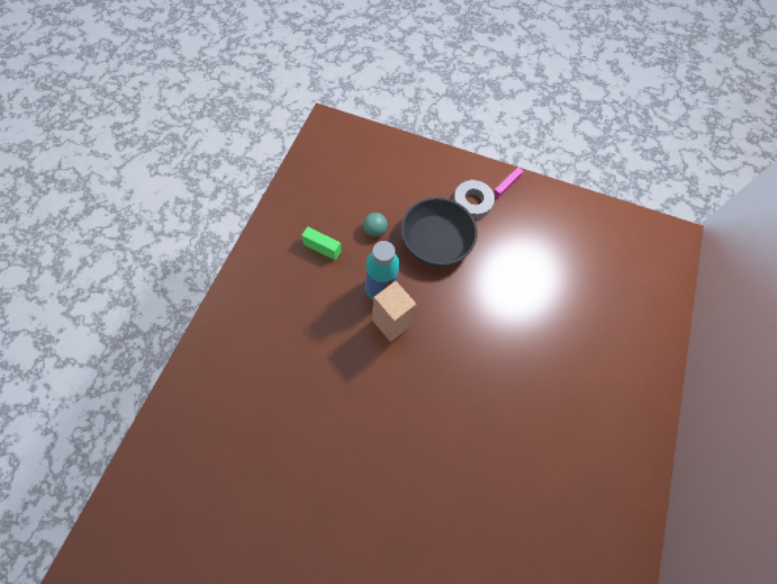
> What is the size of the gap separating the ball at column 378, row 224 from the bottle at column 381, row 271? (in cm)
6.0 cm
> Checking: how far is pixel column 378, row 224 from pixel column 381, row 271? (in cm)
13.2 cm
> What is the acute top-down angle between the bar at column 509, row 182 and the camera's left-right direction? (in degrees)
46 degrees
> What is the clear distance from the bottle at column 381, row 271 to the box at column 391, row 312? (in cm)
1.0 cm
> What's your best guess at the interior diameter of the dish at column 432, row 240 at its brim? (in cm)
11.4 cm
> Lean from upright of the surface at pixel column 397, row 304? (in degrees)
90 degrees
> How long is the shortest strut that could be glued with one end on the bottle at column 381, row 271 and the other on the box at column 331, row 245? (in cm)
6.3 cm
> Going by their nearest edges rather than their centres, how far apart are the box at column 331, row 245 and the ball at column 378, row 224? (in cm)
4.9 cm
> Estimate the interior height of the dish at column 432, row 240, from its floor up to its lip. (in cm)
3.3 cm
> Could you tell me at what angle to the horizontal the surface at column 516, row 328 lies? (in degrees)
0 degrees
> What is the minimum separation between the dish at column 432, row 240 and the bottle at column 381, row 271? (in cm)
4.3 cm
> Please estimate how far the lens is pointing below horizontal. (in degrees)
68 degrees
